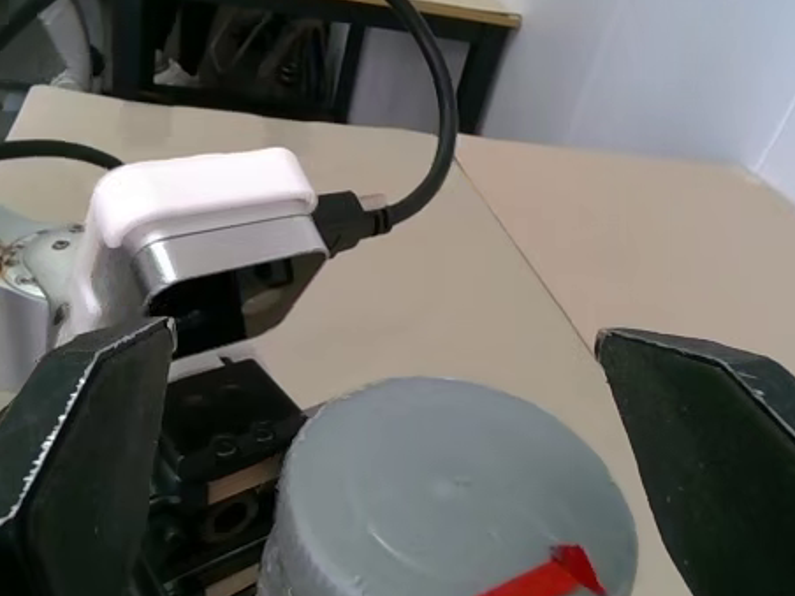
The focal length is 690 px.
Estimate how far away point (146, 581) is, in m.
0.144
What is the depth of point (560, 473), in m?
0.095
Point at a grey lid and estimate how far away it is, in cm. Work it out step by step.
Position in the image: (430, 489)
Edges: (277, 522), (625, 505)
Size in the image = sqrt((625 - 277)^2 + (522 - 505)^2) = 348 px
True size ≈ 4.6 cm
Depth = focal length * true size / size in the image = 690 * 4.6 / 348 = 9.1 cm
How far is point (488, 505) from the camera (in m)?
0.090
